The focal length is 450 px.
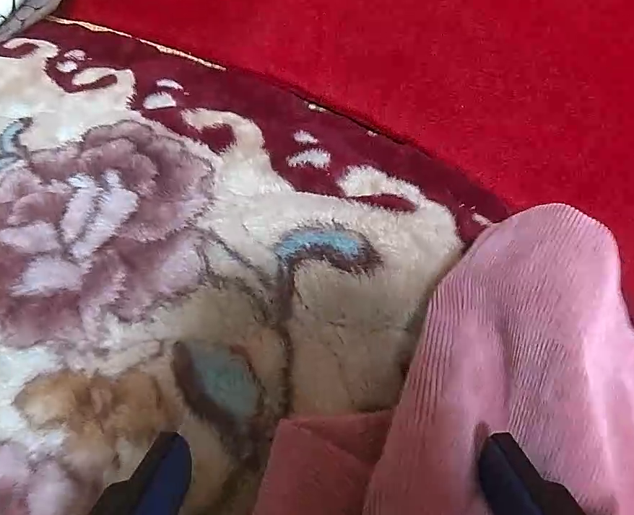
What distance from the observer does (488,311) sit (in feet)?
0.406

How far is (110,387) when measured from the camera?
0.134m

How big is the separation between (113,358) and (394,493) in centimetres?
10.5

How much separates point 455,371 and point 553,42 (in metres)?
0.257

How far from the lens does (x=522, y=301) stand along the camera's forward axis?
12.1cm

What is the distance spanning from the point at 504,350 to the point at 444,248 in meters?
0.084

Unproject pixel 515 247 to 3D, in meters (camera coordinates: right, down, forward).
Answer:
(0.065, -0.005, 0.135)

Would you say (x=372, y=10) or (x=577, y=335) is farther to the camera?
(x=372, y=10)

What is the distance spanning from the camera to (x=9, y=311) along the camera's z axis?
14.5 cm

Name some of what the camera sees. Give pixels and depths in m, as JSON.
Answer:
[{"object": "red blanket", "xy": [552, 42], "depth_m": 0.246}, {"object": "floral blanket", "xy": [61, 229], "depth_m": 0.176}, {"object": "pink ribbed garment", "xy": [523, 373], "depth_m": 0.110}]

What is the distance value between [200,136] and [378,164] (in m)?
0.099

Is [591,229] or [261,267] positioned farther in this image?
[261,267]

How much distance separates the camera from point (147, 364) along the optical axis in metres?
0.141

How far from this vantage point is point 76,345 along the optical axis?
0.467 ft

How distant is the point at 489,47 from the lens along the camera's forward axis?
0.259 m

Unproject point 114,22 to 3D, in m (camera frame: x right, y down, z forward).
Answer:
(-0.184, -0.222, 0.334)

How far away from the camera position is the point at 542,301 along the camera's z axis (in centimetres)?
11.8

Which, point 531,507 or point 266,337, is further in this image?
point 266,337
